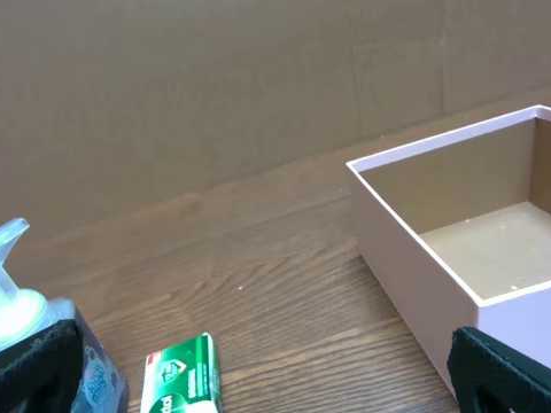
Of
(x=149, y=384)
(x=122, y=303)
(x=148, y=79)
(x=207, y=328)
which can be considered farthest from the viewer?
(x=148, y=79)

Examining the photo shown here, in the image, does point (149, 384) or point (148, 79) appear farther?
point (148, 79)

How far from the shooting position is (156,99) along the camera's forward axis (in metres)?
0.543

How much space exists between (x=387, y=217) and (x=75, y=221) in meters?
0.536

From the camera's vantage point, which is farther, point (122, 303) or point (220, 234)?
point (220, 234)

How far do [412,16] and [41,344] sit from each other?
62.6 centimetres

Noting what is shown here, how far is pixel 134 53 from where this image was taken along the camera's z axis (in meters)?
0.509

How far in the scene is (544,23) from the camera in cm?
59.8

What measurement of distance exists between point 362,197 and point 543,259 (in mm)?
165

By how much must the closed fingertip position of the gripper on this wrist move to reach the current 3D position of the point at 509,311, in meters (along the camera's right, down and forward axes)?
(0.112, 0.015, 0.079)

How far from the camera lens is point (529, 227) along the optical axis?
13.89 inches

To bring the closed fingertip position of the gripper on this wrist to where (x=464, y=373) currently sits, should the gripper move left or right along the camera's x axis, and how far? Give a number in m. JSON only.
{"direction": "right", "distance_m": 0.048}

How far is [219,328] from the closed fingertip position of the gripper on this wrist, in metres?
0.261

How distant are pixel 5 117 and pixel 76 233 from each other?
195mm

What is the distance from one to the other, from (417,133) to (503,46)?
7.94 inches

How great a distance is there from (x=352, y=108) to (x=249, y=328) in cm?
41.1

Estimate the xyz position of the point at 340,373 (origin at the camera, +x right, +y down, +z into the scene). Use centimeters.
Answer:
(4.7, 12.2, 27.2)

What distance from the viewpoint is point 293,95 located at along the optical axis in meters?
0.577

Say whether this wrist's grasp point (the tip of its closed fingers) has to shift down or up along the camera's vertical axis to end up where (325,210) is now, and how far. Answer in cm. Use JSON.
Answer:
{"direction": "up", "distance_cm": 2.9}

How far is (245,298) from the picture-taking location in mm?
365

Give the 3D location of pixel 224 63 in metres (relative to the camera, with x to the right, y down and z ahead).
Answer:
(-0.074, -0.206, 0.537)

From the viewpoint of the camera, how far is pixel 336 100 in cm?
59.4

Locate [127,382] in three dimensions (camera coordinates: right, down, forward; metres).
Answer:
(-0.125, 0.149, 0.311)

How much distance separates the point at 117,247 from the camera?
519 millimetres

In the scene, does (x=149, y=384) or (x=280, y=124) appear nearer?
(x=149, y=384)

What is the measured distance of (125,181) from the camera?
1.940 feet

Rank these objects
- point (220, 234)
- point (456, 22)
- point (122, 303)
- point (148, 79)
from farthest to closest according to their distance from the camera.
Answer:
point (456, 22), point (148, 79), point (220, 234), point (122, 303)
